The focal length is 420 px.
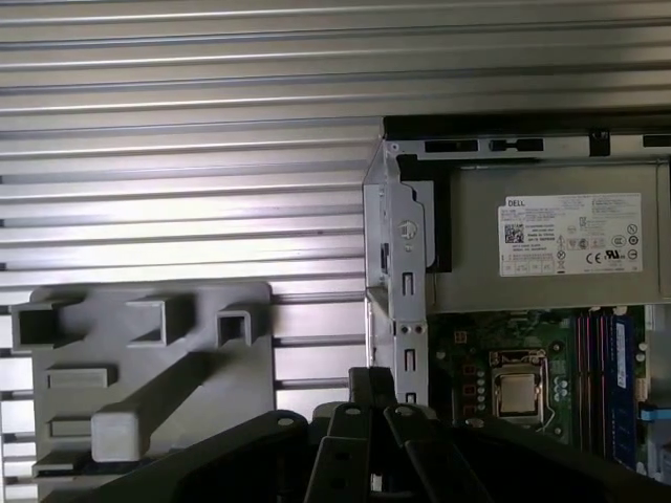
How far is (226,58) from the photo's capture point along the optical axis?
0.370 m

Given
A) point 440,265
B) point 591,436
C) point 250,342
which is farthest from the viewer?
point 591,436

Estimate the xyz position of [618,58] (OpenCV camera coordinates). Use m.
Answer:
(0.252, -0.177, 0.367)

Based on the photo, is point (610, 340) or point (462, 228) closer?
point (462, 228)

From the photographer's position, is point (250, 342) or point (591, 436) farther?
point (591, 436)

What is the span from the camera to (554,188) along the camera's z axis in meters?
0.219

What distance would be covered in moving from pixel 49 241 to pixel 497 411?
433 mm

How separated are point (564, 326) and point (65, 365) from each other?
449 mm

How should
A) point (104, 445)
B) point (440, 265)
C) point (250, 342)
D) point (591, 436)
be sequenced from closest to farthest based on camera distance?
point (440, 265), point (104, 445), point (250, 342), point (591, 436)

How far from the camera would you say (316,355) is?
14.92 inches

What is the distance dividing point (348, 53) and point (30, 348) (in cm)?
36.7

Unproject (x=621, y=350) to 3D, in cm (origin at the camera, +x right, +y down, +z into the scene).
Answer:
(23.9, 7.9, 34.3)

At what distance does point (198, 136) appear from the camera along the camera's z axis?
1.225 ft

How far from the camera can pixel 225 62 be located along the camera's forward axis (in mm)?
370

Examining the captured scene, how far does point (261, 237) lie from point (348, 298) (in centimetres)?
9.6

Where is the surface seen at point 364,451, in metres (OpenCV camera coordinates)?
(0.006, 0.045, 0.094)

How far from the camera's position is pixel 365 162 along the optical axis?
1.224ft

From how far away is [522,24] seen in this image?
36.6cm

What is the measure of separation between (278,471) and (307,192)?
0.292 metres

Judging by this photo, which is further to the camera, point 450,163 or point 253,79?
point 253,79

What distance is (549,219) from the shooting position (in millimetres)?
220

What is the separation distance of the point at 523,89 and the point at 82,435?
1.646 ft

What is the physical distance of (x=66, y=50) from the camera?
37.2 centimetres
